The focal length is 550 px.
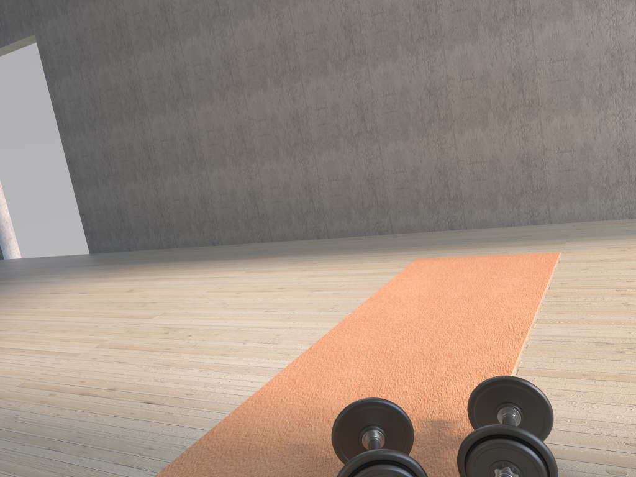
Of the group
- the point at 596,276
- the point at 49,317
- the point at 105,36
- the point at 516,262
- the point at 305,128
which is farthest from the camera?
the point at 105,36

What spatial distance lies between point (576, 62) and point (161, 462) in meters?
2.85

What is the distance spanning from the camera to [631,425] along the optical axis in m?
1.21

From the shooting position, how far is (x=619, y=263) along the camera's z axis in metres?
2.32

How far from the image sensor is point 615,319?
177cm

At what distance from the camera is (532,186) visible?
3248 mm

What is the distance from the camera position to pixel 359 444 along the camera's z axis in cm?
117

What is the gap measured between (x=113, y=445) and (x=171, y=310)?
130 centimetres

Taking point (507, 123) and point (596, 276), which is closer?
point (596, 276)

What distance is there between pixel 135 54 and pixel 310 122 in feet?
5.56

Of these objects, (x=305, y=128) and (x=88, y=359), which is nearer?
(x=88, y=359)

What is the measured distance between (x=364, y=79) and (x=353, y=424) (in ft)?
9.27

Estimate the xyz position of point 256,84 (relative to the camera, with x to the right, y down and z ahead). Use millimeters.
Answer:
(-447, -1113, 3988)

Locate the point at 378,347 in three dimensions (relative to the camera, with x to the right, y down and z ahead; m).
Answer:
(0.21, 0.37, 1.87)

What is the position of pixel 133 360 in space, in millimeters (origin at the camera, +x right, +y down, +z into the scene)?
(-727, 480, 2167)

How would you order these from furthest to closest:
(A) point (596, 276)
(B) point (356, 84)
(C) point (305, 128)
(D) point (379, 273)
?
(C) point (305, 128)
(B) point (356, 84)
(D) point (379, 273)
(A) point (596, 276)

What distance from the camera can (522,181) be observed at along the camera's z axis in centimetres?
327

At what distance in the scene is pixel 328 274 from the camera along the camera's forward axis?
117 inches

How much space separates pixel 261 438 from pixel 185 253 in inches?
125

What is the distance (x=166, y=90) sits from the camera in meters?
4.40

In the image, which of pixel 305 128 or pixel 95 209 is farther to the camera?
pixel 95 209

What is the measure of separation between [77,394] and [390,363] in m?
1.09

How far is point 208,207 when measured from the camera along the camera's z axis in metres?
4.48
